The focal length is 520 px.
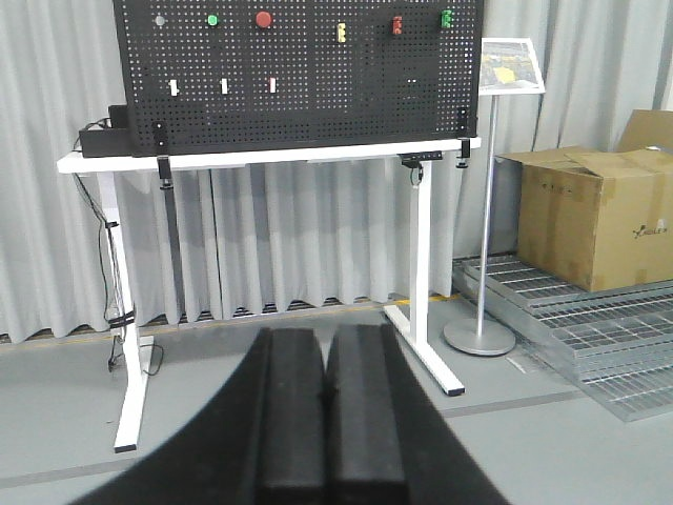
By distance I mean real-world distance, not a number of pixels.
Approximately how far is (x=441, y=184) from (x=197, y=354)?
1.276 m

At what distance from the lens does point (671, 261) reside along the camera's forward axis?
208.4 centimetres

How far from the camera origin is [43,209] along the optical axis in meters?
2.011

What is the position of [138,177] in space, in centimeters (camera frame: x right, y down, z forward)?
(-73.6, -21.0, 205.6)

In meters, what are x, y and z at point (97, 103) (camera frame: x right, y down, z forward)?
(-0.853, -0.477, 1.960)

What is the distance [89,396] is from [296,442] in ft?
6.381

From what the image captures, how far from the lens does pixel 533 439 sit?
153.9cm

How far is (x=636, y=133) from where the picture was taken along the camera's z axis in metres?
2.342

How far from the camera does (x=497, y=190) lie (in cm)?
258.0

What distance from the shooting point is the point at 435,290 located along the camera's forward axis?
249.6 cm

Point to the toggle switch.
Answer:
(272, 85)

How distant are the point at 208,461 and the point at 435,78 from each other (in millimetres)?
1545

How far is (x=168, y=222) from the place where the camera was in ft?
6.885

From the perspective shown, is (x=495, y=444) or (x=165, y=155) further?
(x=495, y=444)

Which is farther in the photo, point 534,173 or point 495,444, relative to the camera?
point 534,173

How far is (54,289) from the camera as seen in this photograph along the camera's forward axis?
2081 mm

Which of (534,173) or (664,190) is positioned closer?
(664,190)

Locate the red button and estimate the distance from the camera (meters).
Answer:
(262, 20), 1.335 meters
